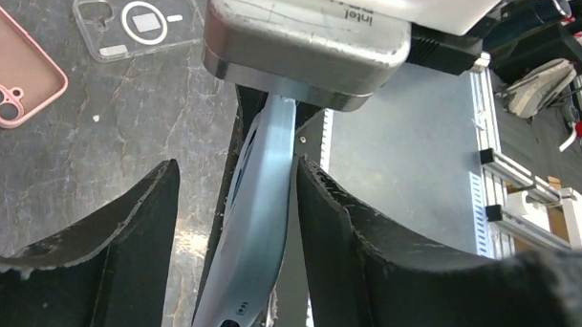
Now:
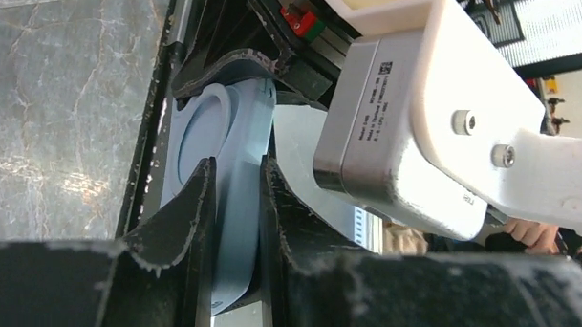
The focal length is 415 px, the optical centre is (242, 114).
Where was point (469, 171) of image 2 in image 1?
moved
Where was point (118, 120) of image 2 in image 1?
[206, 155]
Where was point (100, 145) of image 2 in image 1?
[189, 177]
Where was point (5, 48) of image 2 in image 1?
[108, 94]
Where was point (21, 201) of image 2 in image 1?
hidden
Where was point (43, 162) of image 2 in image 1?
hidden
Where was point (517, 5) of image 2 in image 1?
out of view
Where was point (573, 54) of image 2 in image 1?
out of view
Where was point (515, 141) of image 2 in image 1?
moved
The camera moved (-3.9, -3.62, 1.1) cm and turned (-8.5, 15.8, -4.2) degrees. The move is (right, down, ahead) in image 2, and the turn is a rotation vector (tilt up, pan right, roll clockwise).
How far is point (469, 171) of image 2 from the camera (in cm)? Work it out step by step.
Match in image 1: it moved, so can't triangulate
Depth by eye ≈ 8.9 cm
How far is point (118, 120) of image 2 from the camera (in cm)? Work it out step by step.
Match in image 1: (206, 155)
Lens distortion: small
Without the rotation = (206, 155) rotated by (8.5, -15.8, 4.2) degrees = (84, 86)
Parallax in x = 84 − 118 = -34 px
Pixels from centre = 84 − 242 = -158 px
Depth = (focal length × move right − pixels from centre × move ahead) / parallax = (415 × (-3.9) − (-158) × 1.1) / (-34) = (-1618.5 − (-173.8)) / (-34) = -1444.7 / (-34) = 42.5 cm
